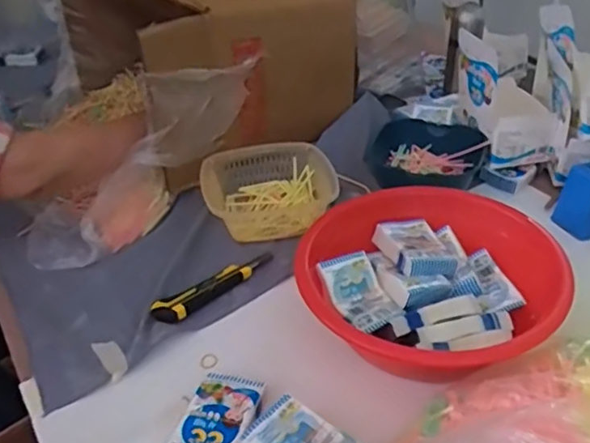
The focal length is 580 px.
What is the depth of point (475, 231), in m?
0.650
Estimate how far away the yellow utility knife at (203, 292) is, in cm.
75.1
